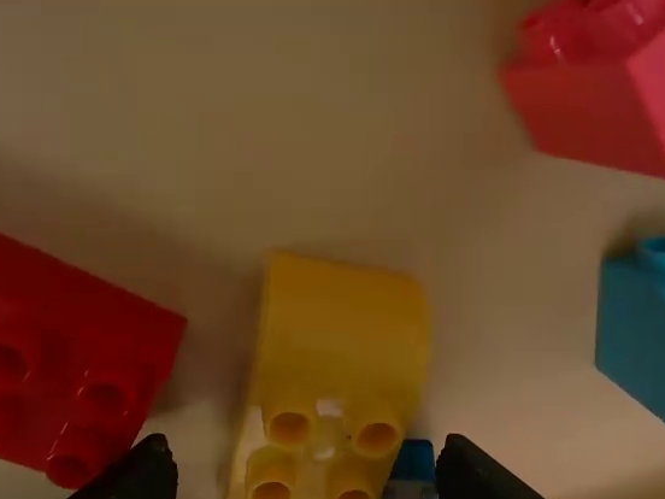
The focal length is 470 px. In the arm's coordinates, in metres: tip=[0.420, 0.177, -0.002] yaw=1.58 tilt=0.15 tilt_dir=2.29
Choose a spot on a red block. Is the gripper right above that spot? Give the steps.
Red block: pixel (25, 357)
Where the gripper would land: (304, 460)
Error right in the image ≈ -0.046 m
Error up in the image ≈ 0.029 m
Image right, in the arm's axes = (cos(yaw), sin(yaw)) = (cos(1.58), sin(1.58)) = (-0.009, 1.000)
Image up, in the arm's axes = (-sin(yaw), cos(yaw)) = (-1.000, -0.009)
Move = error right * image right + error up * image up = -0.046 * (-0.009, 1.000) + 0.029 * (-1.000, -0.009) = (-0.029, -0.046) m
New position = tip + move = (0.420, 0.177) + (-0.029, -0.046) = (0.391, 0.131) m
Distance to move = sqrt((-0.029)^2 + (-0.046)^2) = 0.054 m
Lined up (within 0.02 m)? 0.054 >= 0.02, so no
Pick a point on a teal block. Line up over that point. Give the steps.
Teal block: pixel (641, 328)
Where the gripper would land: (304, 460)
Error right in the image ≈ 0.071 m
Error up in the image ≈ 0.024 m
Image right, in the arm's axes = (cos(yaw), sin(yaw)) = (cos(1.58), sin(1.58)) = (-0.009, 1.000)
Image up, in the arm's axes = (-sin(yaw), cos(yaw)) = (-1.000, -0.009)
Move = error right * image right + error up * image up = 0.071 * (-0.009, 1.000) + 0.024 * (-1.000, -0.009) = (-0.025, 0.071) m
New position = tip + move = (0.420, 0.177) + (-0.025, 0.071) = (0.395, 0.248) m
Distance to move = sqrt((-0.025)^2 + 0.071^2) = 0.075 m
Already lined up (within 0.02 m)? 0.075 >= 0.02, so no
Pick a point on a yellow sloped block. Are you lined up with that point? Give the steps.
Yellow sloped block: pixel (346, 340)
Where the gripper would land: (304, 460)
Error right in the image ≈ 0.007 m
Error up in the image ≈ 0.028 m
Image right, in the arm's axes = (cos(yaw), sin(yaw)) = (cos(1.58), sin(1.58)) = (-0.009, 1.000)
Image up, in the arm's axes = (-sin(yaw), cos(yaw)) = (-1.000, -0.009)
Move = error right * image right + error up * image up = 0.007 * (-0.009, 1.000) + 0.028 * (-1.000, -0.009) = (-0.028, 0.007) m
New position = tip + move = (0.420, 0.177) + (-0.028, 0.007) = (0.392, 0.184) m
Distance to move = sqrt((-0.028)^2 + 0.007^2) = 0.029 m
Lined up (within 0.02 m)? 0.029 >= 0.02, so no
